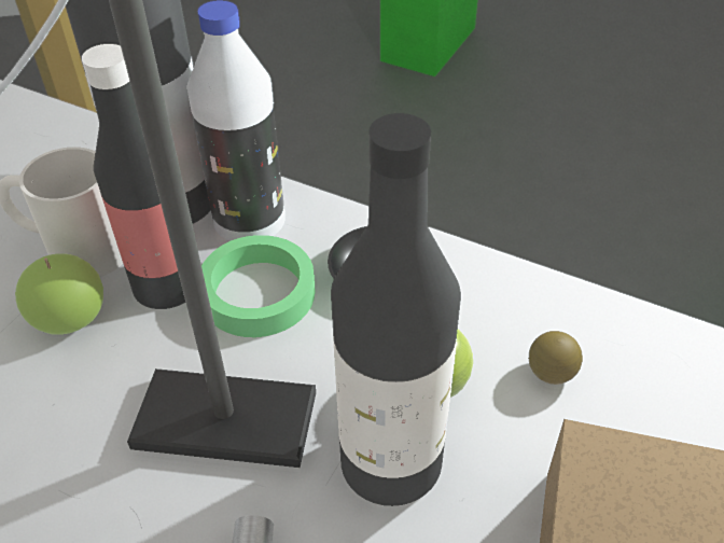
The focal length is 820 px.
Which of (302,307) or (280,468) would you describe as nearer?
(280,468)

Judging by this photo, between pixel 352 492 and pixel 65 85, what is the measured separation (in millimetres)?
1543

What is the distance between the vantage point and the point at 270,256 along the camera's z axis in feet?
2.446

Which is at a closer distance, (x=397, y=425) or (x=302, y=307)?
(x=397, y=425)

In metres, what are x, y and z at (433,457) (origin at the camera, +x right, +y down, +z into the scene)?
(0.049, 0.127, 0.559)

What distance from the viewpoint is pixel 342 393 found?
0.517 m

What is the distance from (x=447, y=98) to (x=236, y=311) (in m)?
1.967

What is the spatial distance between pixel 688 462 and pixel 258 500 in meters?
0.296

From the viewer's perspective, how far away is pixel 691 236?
6.866 feet

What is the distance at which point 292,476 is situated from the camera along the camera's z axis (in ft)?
1.974

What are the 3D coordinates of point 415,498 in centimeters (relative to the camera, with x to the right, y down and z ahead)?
(3.8, 16.2, 58.4)

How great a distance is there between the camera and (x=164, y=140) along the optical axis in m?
0.433

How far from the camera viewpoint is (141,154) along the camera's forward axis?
60.9 centimetres

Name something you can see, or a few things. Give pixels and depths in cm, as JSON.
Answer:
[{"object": "ball", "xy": [555, 357], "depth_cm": 62.6}, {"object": "bottle", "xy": [394, 328], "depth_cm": 44.6}]

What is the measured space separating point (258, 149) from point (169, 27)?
0.389ft

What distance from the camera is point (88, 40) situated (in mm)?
645

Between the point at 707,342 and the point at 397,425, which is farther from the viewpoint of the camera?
the point at 707,342

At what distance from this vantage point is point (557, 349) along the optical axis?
0.627m
